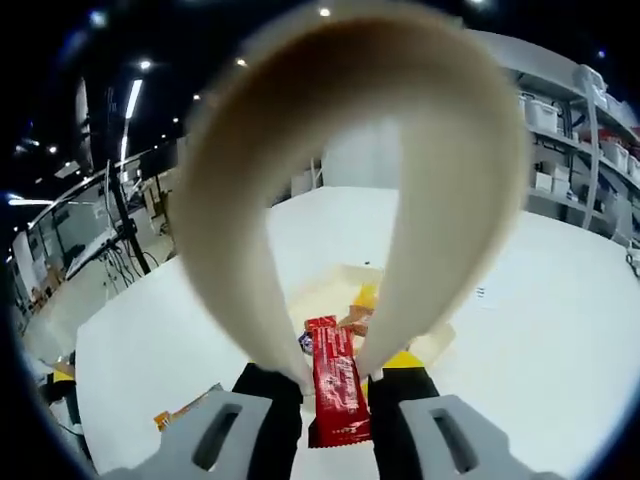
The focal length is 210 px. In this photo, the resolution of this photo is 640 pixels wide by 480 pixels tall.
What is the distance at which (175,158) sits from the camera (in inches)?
73.12

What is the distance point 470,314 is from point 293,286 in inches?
11.17

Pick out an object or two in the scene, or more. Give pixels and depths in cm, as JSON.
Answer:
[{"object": "container", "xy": [326, 290], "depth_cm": 31.2}]

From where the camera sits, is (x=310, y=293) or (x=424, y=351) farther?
(x=310, y=293)

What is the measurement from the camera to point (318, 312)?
0.906ft

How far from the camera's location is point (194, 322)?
27.7cm

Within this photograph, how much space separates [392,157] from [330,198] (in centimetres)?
185.4

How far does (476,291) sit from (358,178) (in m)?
2.37

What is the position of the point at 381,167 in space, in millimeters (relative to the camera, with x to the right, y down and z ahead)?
(601, -986, 2358)

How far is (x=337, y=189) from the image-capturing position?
0.97 m

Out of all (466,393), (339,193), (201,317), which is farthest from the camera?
(339,193)

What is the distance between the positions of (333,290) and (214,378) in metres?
0.21

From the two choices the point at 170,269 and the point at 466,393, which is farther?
the point at 170,269

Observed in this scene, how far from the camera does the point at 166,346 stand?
0.739 ft

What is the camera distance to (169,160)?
181.3 cm

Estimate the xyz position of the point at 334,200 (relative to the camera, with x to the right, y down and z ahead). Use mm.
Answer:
(11, -188, 797)

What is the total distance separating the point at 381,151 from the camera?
7.448 feet

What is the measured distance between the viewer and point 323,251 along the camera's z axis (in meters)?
0.45
